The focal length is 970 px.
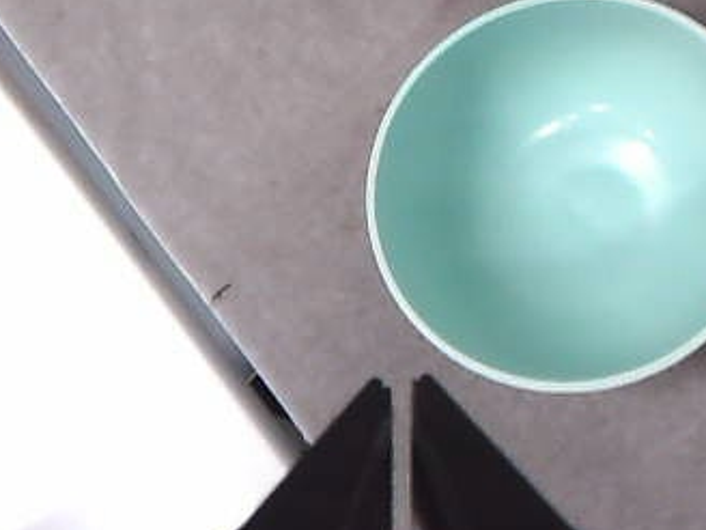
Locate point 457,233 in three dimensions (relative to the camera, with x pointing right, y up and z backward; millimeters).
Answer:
(34, 10, -318)

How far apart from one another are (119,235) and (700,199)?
0.224 m

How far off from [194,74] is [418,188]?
13.9 cm

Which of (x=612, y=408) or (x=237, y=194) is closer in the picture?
(x=612, y=408)

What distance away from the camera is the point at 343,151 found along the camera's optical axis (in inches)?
14.44

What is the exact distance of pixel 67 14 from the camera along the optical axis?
16.78 inches

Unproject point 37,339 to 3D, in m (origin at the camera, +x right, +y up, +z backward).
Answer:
(-0.125, -0.029, -0.397)

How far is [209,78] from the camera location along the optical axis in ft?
1.291

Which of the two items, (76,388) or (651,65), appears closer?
(651,65)

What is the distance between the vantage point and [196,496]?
0.360 metres

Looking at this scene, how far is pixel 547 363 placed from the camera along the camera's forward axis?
26.5cm

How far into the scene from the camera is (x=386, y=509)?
0.361 ft

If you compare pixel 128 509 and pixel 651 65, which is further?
pixel 128 509

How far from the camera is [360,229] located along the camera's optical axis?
359 millimetres

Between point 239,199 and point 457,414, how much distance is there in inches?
10.89

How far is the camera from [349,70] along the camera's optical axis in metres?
0.372

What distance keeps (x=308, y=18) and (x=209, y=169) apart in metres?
0.072

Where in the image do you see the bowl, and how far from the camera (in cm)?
(573, 188), 32.3 cm
